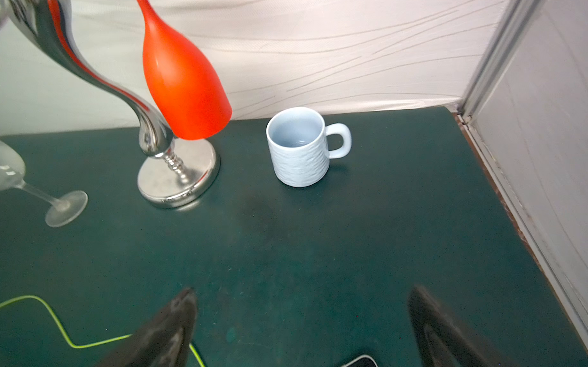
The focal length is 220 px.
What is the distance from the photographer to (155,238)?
1.200 ft

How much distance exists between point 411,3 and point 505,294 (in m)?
0.403

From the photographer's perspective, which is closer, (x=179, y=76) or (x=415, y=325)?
(x=415, y=325)

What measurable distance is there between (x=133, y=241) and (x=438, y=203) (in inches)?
19.77

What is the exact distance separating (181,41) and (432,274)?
404 mm

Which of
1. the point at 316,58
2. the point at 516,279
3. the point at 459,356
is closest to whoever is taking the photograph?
the point at 459,356

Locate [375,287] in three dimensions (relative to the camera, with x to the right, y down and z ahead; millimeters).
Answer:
(108, 127, 283)

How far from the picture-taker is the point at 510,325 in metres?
0.243

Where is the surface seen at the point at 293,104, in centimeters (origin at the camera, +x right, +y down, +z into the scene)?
(0.0, -16.6, 47.7)

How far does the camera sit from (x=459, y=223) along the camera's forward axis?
315 millimetres

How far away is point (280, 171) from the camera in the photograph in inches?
14.51

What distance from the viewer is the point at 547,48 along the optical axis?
0.929 feet

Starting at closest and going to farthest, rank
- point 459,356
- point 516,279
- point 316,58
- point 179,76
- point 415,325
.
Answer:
point 459,356 < point 415,325 < point 179,76 < point 516,279 < point 316,58

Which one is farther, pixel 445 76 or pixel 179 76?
pixel 445 76

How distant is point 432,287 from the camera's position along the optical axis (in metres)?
0.274

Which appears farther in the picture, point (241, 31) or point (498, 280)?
point (241, 31)

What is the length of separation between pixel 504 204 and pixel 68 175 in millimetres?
834

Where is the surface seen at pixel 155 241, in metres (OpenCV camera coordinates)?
(-0.227, 0.089, 0.362)

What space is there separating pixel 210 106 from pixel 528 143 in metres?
0.475

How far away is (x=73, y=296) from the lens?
0.328m

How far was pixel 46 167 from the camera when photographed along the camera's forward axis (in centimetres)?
50.3

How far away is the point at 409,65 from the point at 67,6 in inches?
19.64

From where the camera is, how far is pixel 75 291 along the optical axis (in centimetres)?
33.2
